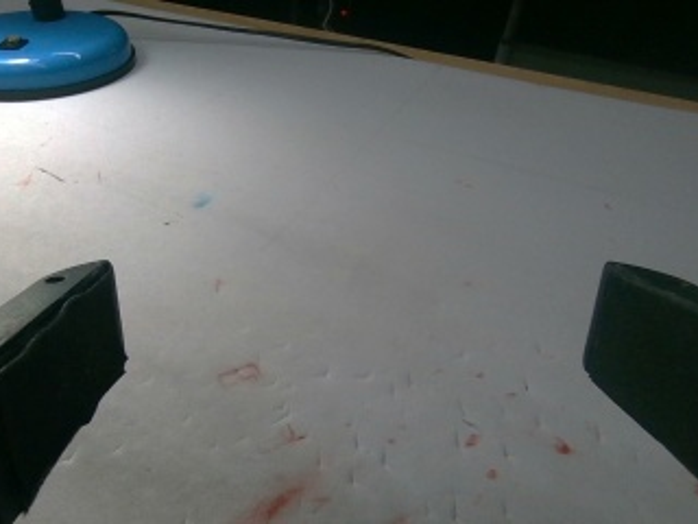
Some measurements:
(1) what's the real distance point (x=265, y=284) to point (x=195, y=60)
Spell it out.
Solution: twenty-eight centimetres
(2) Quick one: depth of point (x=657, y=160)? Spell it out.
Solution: thirty-one centimetres
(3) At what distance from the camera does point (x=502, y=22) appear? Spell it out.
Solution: one hundred thirty-five centimetres
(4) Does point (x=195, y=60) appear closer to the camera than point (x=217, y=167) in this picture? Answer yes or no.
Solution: no
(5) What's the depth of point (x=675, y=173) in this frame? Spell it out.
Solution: twenty-nine centimetres
